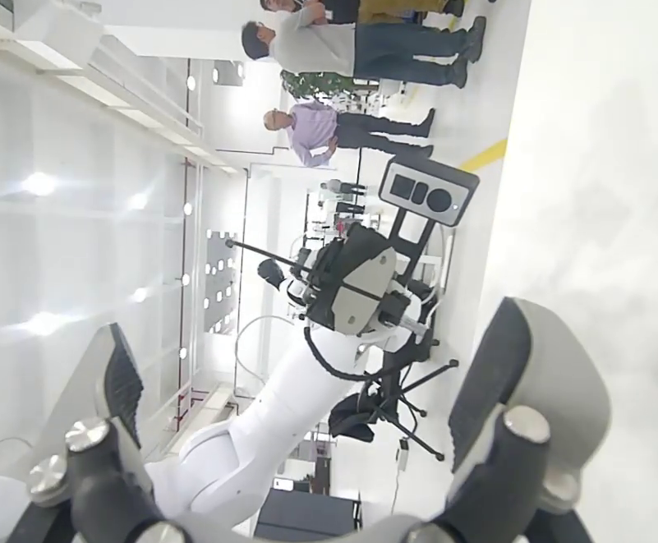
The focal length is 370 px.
range delta the surface at <459, 246> minus the surface at <71, 467>: 2.70 metres
the surface at <356, 404> depth: 2.60 metres
more distant of the surface at <623, 117> / the surface at <310, 503>: the surface at <310, 503>
distance the surface at <356, 404> to the surface at <459, 246>: 1.37 metres
estimated depth of the surface at <469, 290>: 2.49 metres
depth at the surface at <606, 193>: 0.31 metres
